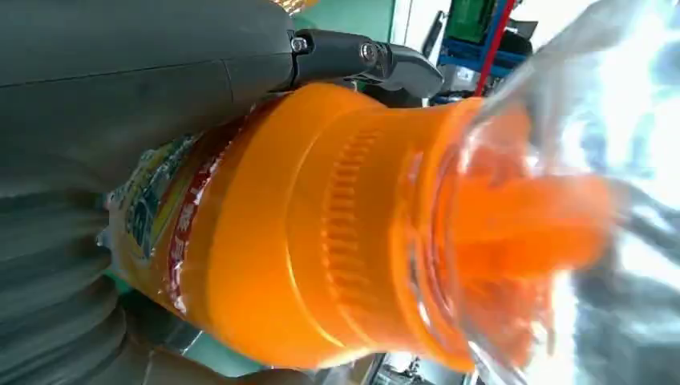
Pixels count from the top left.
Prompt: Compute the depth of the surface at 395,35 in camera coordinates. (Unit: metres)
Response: 0.839

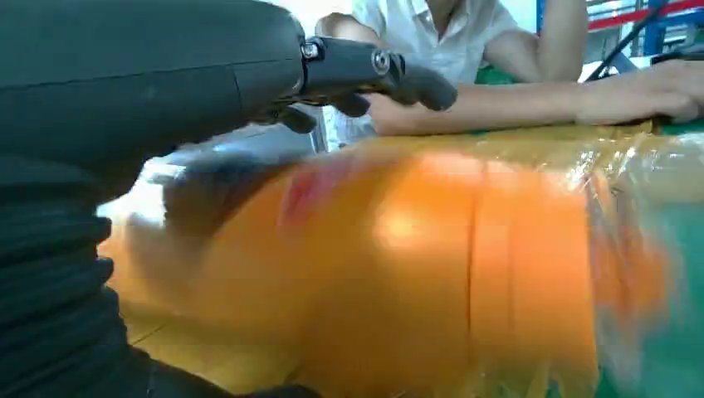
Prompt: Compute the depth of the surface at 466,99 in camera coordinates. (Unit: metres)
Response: 0.412

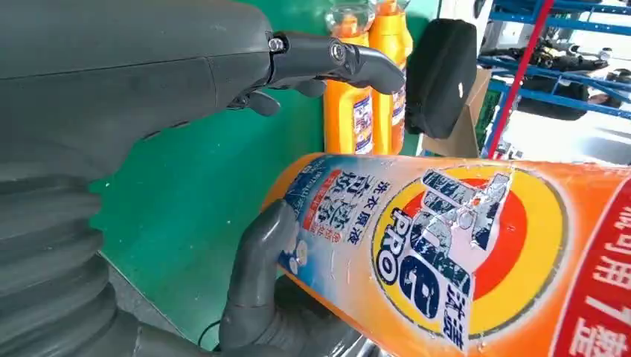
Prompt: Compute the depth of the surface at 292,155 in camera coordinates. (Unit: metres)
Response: 0.478

